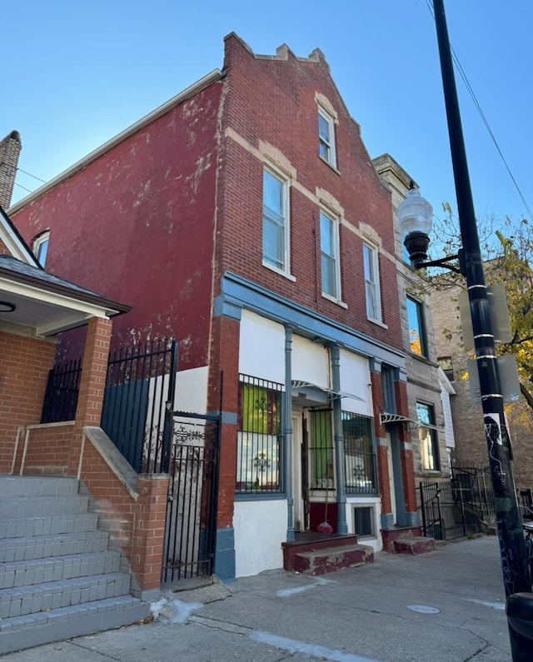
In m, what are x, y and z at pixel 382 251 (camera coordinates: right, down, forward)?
(3.44, -2.37, 14.94)

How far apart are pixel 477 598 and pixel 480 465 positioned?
19.3 m

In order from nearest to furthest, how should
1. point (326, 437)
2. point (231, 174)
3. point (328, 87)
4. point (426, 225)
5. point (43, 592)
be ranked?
point (43, 592)
point (426, 225)
point (231, 174)
point (326, 437)
point (328, 87)

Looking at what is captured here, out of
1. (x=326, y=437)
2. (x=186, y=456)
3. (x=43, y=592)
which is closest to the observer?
(x=43, y=592)

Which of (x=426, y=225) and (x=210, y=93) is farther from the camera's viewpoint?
(x=210, y=93)

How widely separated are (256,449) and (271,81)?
8139 millimetres

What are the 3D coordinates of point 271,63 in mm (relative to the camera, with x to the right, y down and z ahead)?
(105, -6131, 11562)

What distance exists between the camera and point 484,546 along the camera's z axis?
1312 cm

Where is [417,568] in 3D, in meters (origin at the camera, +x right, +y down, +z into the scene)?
(2.89, 4.53, 9.62)

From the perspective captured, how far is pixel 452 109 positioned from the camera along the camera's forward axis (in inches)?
225

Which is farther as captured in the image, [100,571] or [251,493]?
[251,493]

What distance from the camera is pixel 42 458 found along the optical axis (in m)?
7.95

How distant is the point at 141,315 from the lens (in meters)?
10.3

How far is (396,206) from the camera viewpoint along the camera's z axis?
17.1m

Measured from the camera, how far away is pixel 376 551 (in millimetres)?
11539

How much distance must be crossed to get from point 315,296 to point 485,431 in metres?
6.91

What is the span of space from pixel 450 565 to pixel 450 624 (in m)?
4.74

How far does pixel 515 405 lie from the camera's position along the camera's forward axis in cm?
2202

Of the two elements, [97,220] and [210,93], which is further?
[97,220]

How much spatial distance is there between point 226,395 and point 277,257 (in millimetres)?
3756

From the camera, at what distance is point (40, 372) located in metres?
9.22

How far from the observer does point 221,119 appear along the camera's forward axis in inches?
394

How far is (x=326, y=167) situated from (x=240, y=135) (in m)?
3.53
